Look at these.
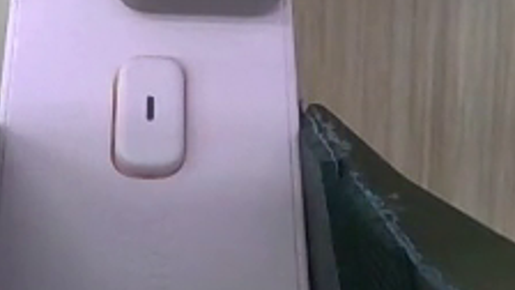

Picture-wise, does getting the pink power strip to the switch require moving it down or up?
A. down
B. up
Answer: B.
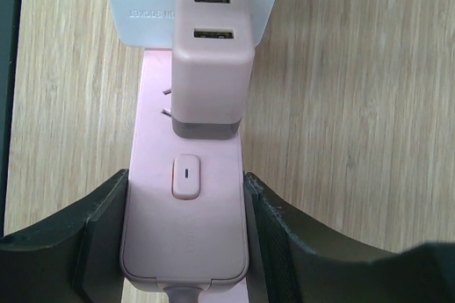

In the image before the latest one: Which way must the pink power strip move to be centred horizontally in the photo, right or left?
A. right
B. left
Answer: A.
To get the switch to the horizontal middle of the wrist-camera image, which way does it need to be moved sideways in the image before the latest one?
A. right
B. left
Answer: A.
